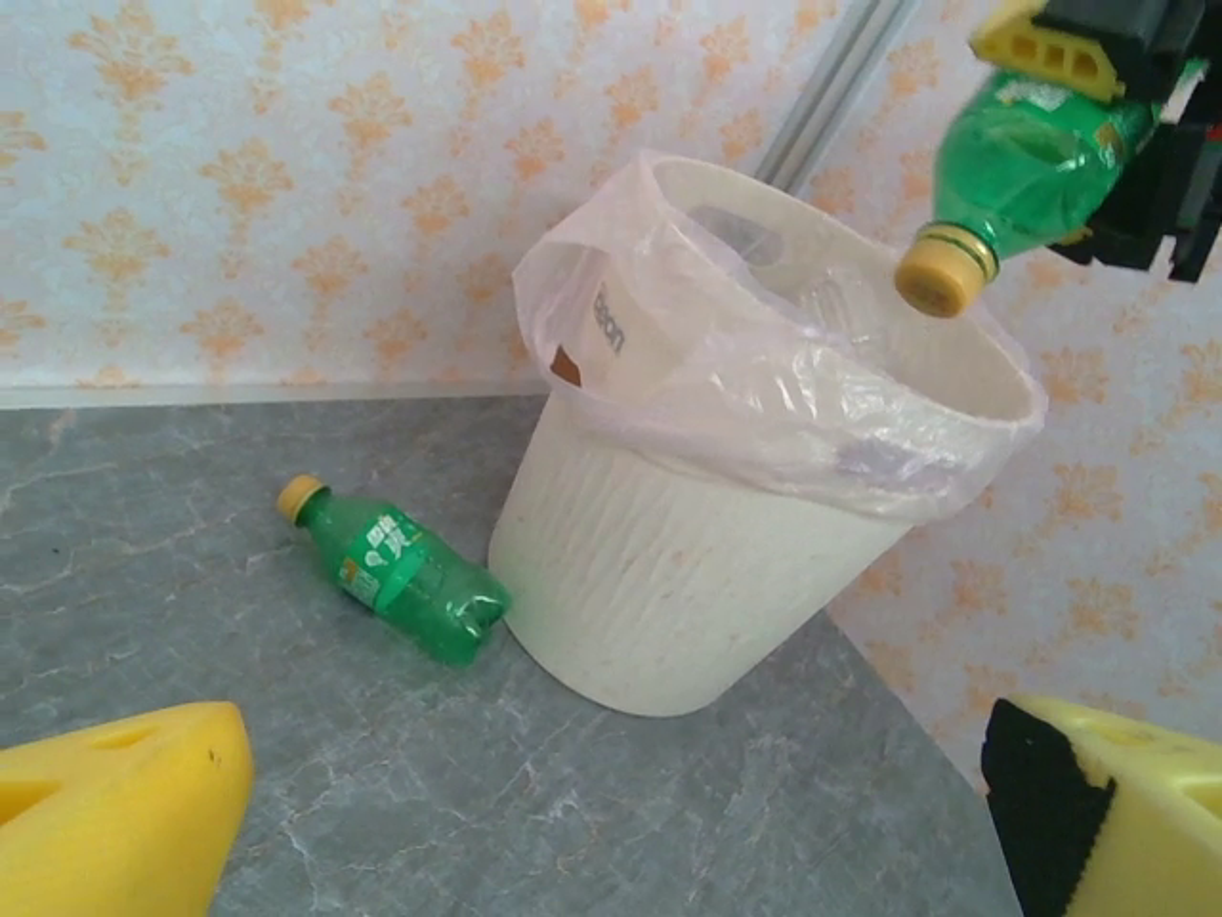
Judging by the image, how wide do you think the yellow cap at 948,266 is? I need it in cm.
Something like 2.9 cm.
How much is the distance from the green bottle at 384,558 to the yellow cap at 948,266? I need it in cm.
Somewhere around 34.2 cm.
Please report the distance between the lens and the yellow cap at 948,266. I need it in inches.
The depth is 10.2 in.
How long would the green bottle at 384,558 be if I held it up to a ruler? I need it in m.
Around 0.159 m long.
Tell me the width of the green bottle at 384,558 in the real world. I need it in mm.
About 56 mm, judging by the image.
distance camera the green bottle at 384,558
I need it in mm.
Somewhere near 454 mm.
